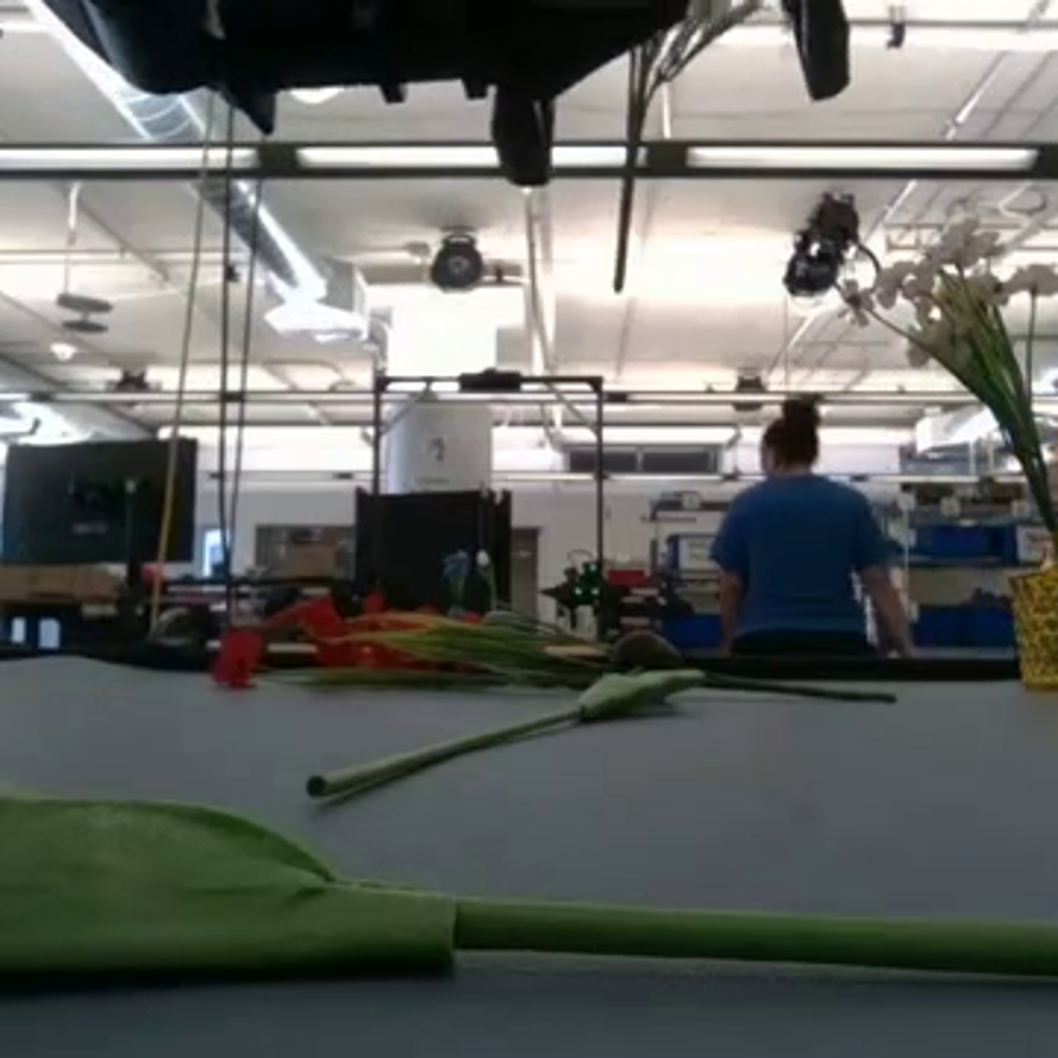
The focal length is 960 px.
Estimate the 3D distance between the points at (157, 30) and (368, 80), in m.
0.095
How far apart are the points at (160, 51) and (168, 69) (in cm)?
1.4
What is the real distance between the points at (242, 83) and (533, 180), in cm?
15.5
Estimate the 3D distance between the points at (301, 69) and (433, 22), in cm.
7.0
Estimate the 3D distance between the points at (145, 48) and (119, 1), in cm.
2.5
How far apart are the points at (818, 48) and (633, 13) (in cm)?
10.5
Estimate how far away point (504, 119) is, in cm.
50.1
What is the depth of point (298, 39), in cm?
44.4
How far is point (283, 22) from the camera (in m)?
0.440
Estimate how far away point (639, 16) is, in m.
0.447
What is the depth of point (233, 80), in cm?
44.7
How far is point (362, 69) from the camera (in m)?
0.454
